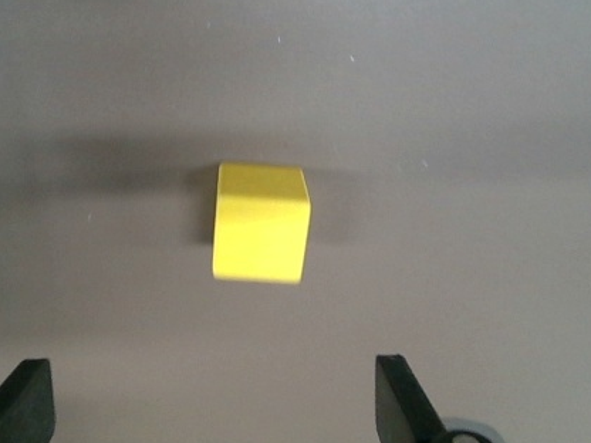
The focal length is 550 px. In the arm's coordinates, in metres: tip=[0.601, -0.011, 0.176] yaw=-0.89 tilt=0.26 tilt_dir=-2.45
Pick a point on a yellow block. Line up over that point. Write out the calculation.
Yellow block: pixel (262, 199)
Spot straight below the gripper: (228, 153)
Offset right in the picture ~ 0.019 m
Offset up in the picture ~ -0.010 m
Picture right, in the arm's axes = (cos(yaw), sin(yaw)) = (cos(-0.89), sin(-0.89)) = (0.629, -0.777)
Picture up, in the arm's axes = (-sin(yaw), cos(yaw)) = (0.777, 0.629)
Move = offset right * picture right + offset up * picture up = 0.019 * (0.629, -0.777) + (-0.010) * (0.777, 0.629) = (0.004, -0.021) m
New position = tip + move = (0.601, -0.011) + (0.004, -0.021) = (0.605, -0.032) m
Length of the move = sqrt(0.004**2 + (-0.021)**2) = 0.021 m
Already lined up (within 0.02 m)? 0.021 >= 0.02, so no
